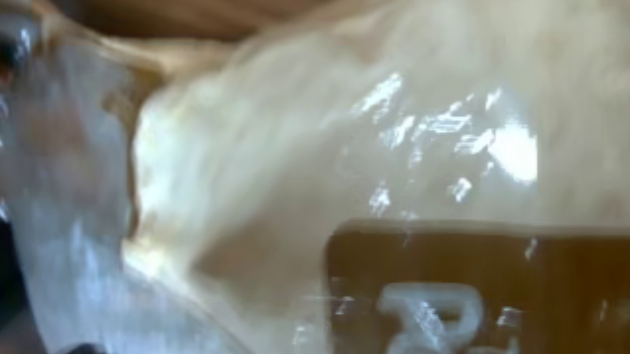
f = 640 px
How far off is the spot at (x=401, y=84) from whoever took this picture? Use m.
0.097 meters
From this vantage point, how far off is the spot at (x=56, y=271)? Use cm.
17.8 centimeters
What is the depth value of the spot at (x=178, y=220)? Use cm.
12.7 centimeters
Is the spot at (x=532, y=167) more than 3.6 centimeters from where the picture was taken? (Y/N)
Y
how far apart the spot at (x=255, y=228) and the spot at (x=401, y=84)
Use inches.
1.5 inches
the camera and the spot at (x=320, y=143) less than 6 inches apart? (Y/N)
Y
